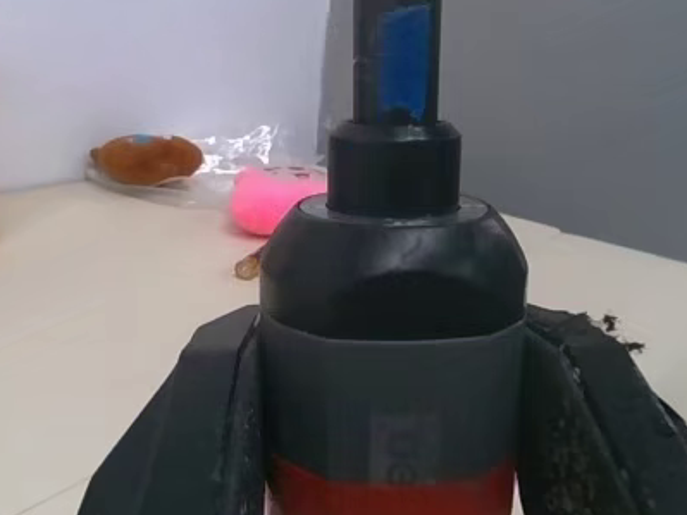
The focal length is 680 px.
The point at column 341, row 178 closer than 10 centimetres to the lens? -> Yes
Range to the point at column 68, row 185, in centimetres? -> About 62 centimetres from the camera.
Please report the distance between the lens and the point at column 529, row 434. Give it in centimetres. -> Estimated at 8 centimetres.
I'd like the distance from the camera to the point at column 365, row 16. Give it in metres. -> 0.08 metres.
